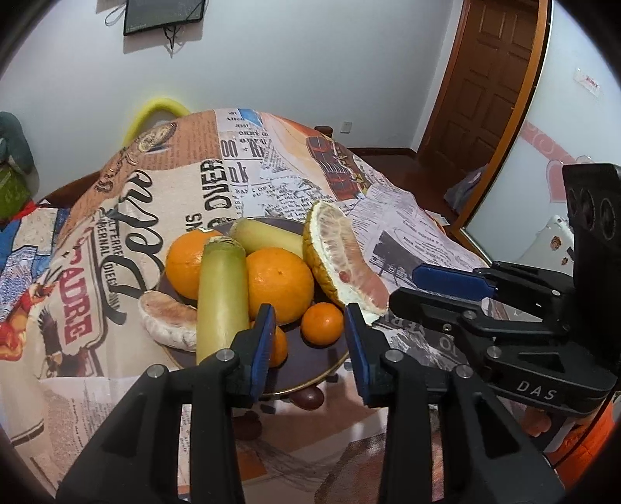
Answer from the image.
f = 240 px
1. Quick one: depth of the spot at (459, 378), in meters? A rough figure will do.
0.06 m
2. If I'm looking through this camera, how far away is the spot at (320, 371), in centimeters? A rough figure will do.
15 cm
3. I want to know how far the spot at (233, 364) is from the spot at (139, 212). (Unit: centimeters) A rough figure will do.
30 cm
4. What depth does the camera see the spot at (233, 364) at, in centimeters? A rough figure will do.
7 cm
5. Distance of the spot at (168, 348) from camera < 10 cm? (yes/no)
No
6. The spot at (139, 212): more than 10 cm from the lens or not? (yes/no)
Yes
